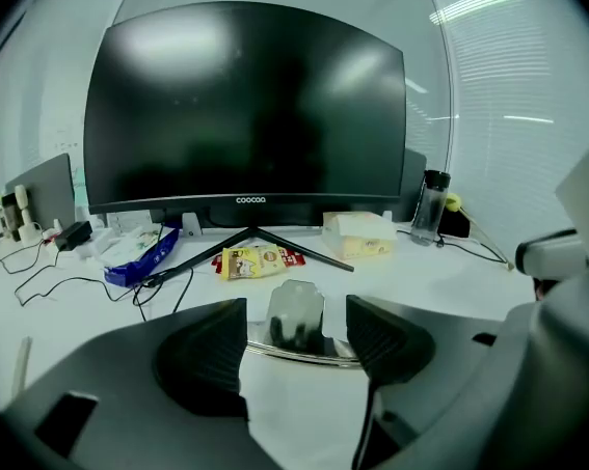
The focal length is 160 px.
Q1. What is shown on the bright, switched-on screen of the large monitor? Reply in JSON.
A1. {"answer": "Nothing is shown; the monitor's screen is dark and only has reflections on it."}

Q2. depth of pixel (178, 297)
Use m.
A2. Around 0.18 m.

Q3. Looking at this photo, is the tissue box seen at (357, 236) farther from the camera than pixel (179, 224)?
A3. No.

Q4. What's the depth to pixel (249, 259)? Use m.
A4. Around 0.25 m.

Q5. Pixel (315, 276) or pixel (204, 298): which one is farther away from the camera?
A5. Pixel (315, 276).

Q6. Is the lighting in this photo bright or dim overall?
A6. Bright overall

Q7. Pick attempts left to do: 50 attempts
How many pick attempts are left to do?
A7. 50 attempts

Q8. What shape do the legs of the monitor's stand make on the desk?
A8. A wide V shape

